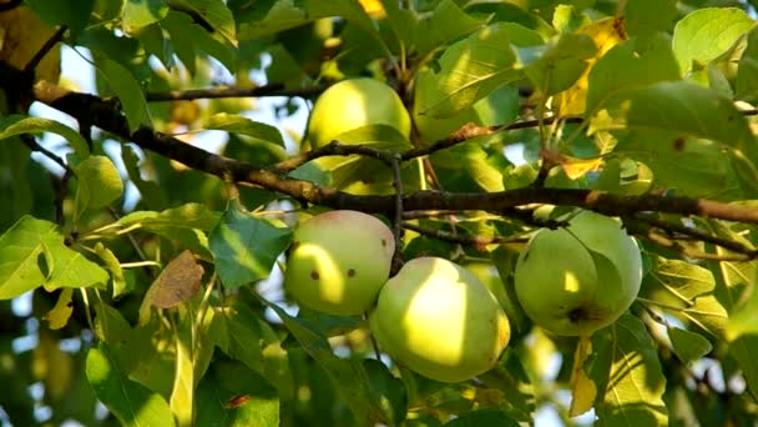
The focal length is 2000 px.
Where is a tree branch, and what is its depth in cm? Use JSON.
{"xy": [233, 93], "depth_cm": 131.0}
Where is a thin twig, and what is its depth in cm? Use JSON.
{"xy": [478, 132], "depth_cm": 101.7}
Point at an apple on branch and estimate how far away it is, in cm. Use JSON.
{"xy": [440, 321], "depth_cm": 96.7}
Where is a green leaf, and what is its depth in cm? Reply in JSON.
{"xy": [688, 114], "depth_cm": 87.5}
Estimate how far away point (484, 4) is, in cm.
125.8
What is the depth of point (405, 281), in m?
0.980
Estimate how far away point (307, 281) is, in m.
0.992
